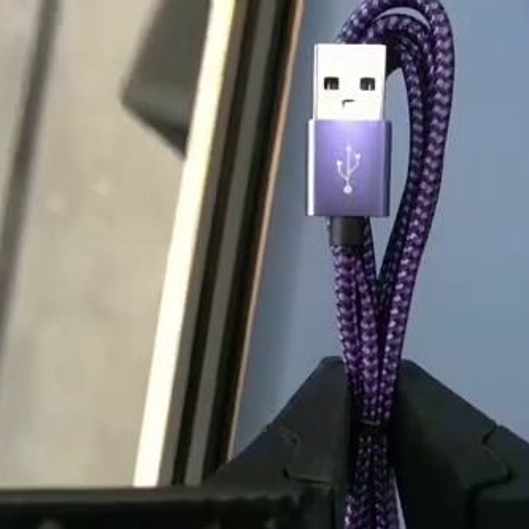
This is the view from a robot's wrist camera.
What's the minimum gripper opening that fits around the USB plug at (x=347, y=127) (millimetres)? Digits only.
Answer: 15
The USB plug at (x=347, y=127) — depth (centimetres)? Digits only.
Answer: 9.4
